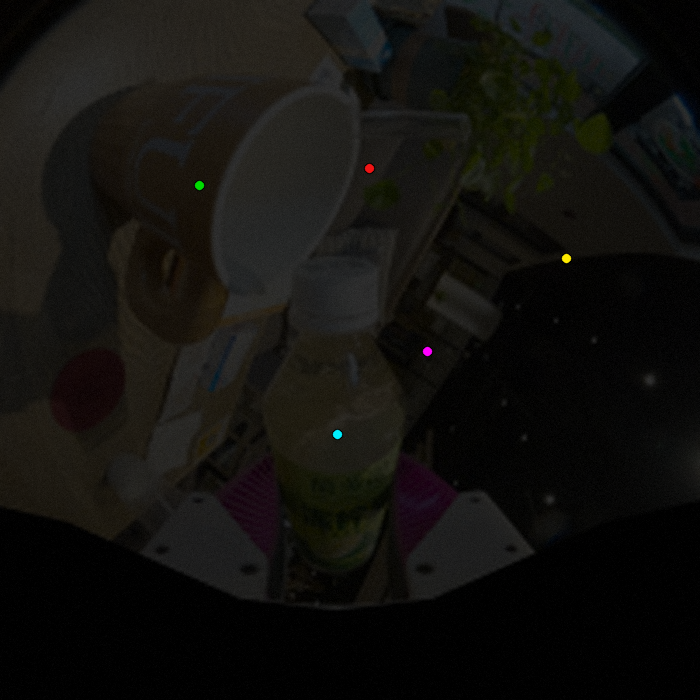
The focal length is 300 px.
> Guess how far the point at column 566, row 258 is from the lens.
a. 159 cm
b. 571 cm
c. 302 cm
c. 302 cm
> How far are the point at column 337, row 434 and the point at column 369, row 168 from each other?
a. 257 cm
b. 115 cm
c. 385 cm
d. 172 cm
b. 115 cm
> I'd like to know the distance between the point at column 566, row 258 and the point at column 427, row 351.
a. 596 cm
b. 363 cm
b. 363 cm
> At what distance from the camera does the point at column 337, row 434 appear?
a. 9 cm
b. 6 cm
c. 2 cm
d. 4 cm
a. 9 cm
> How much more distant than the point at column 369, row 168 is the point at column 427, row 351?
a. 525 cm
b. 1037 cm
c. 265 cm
a. 525 cm
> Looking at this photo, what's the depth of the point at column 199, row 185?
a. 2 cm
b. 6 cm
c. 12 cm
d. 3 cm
b. 6 cm
